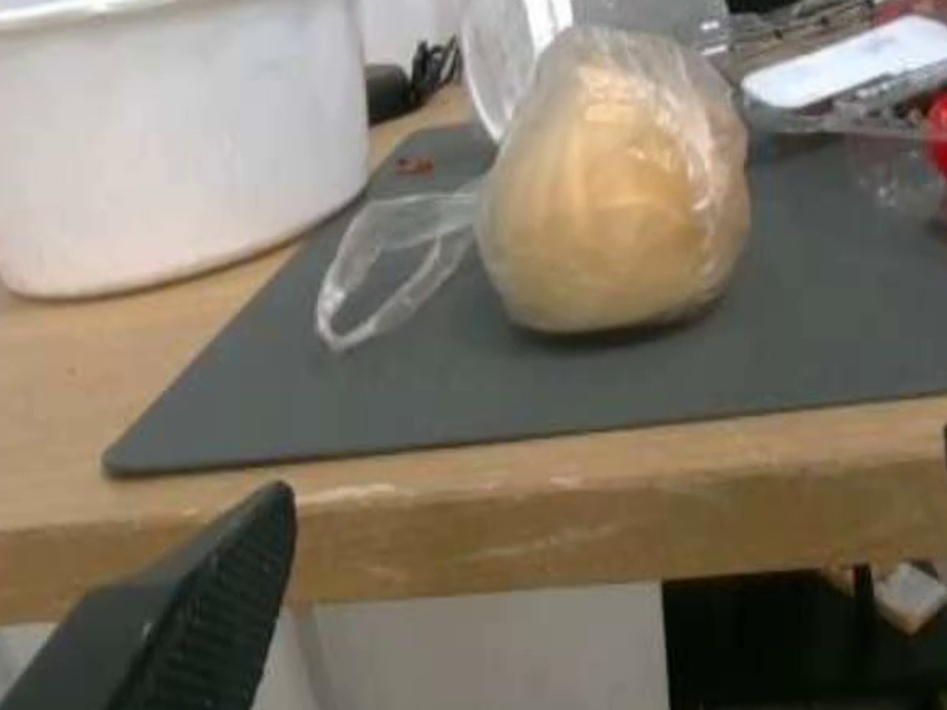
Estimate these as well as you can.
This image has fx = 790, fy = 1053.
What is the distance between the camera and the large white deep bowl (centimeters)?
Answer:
32.1
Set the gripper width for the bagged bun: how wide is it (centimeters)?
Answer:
7.6
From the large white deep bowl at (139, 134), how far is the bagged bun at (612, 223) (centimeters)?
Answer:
22.0
